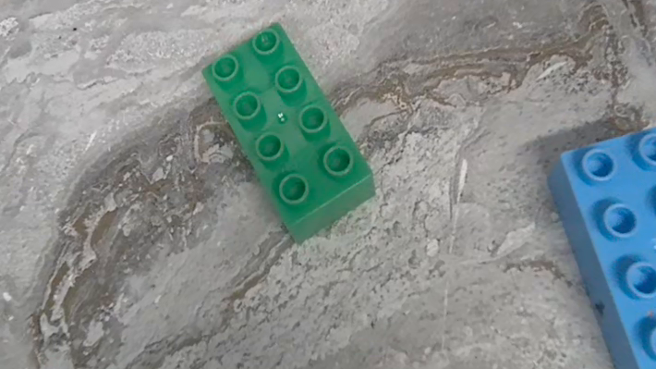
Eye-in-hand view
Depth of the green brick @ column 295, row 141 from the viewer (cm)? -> Somewhere near 20.3 cm.
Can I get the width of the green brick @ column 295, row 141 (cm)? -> Best guess: 3.1 cm.
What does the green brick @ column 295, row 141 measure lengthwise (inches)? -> I'd guess 2.6 in.
